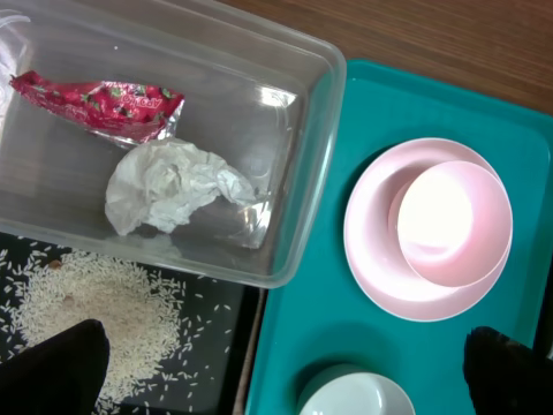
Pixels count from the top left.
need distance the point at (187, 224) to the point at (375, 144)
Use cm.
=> 20.6 cm
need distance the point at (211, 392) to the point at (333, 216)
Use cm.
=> 21.3 cm
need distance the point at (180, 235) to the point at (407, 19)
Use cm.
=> 32.4 cm
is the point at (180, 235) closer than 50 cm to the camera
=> yes
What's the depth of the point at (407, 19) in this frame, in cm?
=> Approximately 39.0 cm.
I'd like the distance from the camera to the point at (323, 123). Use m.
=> Its depth is about 0.279 m.
